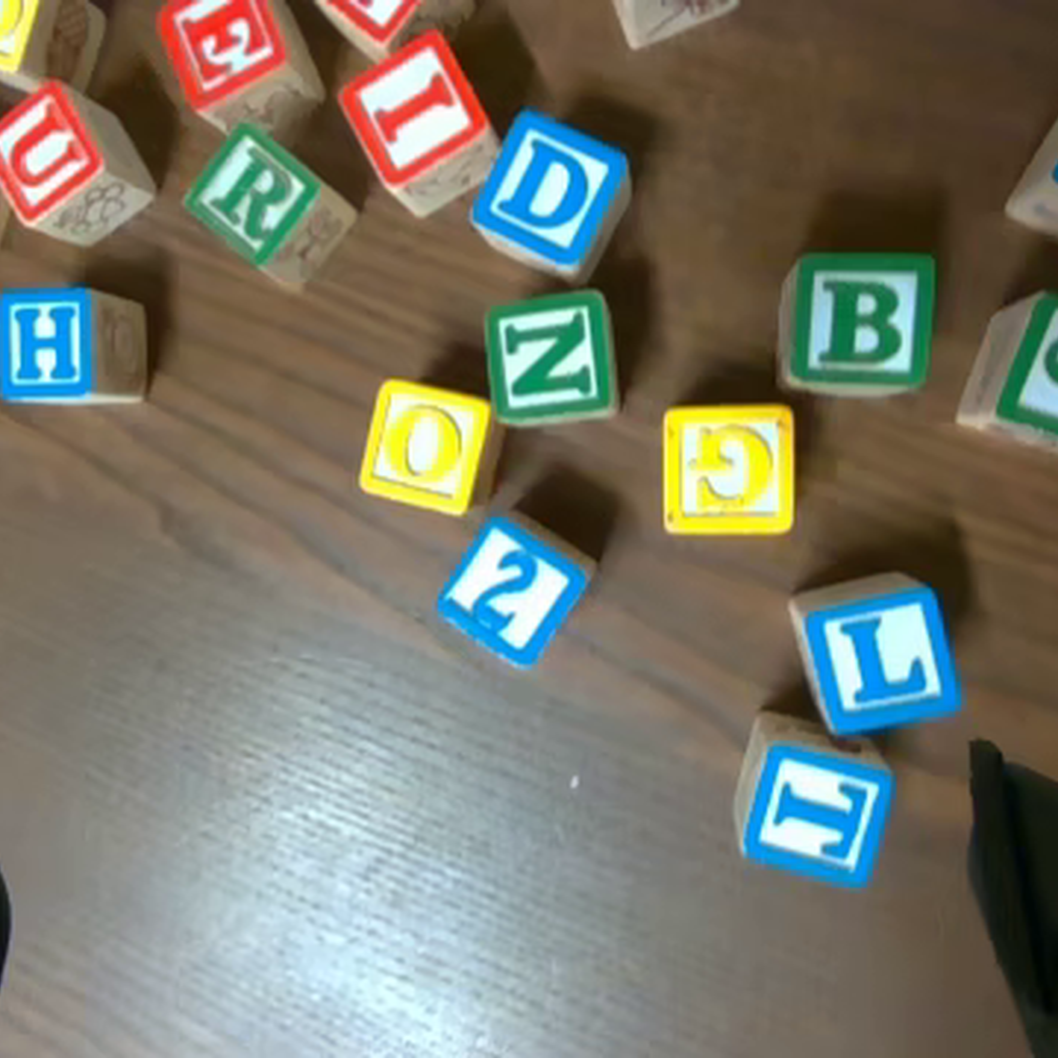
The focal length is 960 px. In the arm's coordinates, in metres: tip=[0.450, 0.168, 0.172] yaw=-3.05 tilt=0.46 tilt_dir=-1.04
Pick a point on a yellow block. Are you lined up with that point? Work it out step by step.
Yellow block: at (727, 442)
Where the gripper would land: (583, 640)
Error right in the image ≈ 0.036 m
Error up in the image ≈ 0.053 m
Image right, in the arm's axes = (cos(yaw), sin(yaw)) = (cos(-3.05), sin(-3.05)) = (-0.996, -0.091)
Image up, in the arm's axes = (-sin(yaw), cos(yaw)) = (0.091, -0.996)
Move = error right · image right + error up · image up = 0.036 · (-0.996, -0.091) + 0.053 · (0.091, -0.996) = (-0.031, -0.056) m
Goal = tip + move = (0.450, 0.168) + (-0.031, -0.056) = (0.419, 0.112) m
Length of the move = √((-0.031)² + (-0.056)²) = 0.064 m
Lined up (within 0.02 m)? 0.064 ≥ 0.02, so no
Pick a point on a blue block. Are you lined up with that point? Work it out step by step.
Blue block: at (515, 586)
Where the gripper would land: (583, 640)
Error right in the image ≈ -0.014 m
Error up in the image ≈ 0.017 m
Image right, in the arm's axes = (cos(yaw), sin(yaw)) = (cos(-3.05), sin(-3.05)) = (-0.996, -0.091)
Image up, in the arm's axes = (-sin(yaw), cos(yaw)) = (0.091, -0.996)
Move = error right · image right + error up · image up = -0.014 · (-0.996, -0.091) + 0.017 · (0.091, -0.996) = (0.015, -0.016) m
Goal = tip + move = (0.450, 0.168) + (0.015, -0.016) = (0.465, 0.152) m
Length of the move = √(0.015² + (-0.016)²) = 0.022 m
Lined up (within 0.02 m)? 0.022 ≥ 0.02, so no
